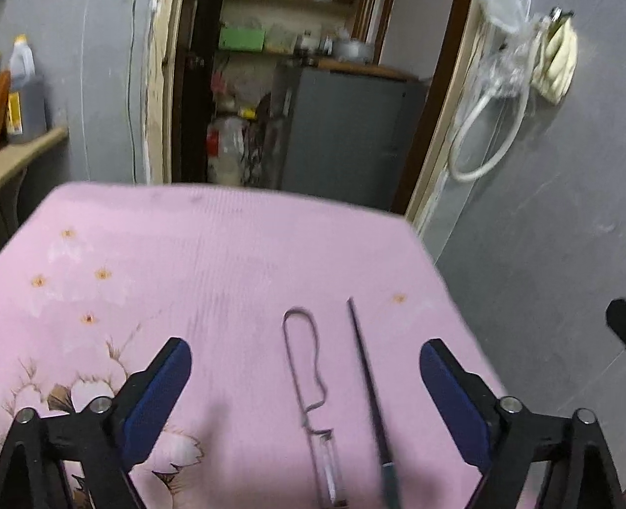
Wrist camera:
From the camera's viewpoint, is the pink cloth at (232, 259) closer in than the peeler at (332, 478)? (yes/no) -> No.
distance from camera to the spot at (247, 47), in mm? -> Depth: 1347 mm.
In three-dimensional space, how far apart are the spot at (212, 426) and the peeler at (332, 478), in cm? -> It comes to 7.6 cm.
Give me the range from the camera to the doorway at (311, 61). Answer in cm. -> 92.8 cm from the camera.
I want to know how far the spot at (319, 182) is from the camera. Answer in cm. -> Close to 109.5 cm.
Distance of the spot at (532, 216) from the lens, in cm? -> The camera is 55.4 cm from the spot at (532, 216).
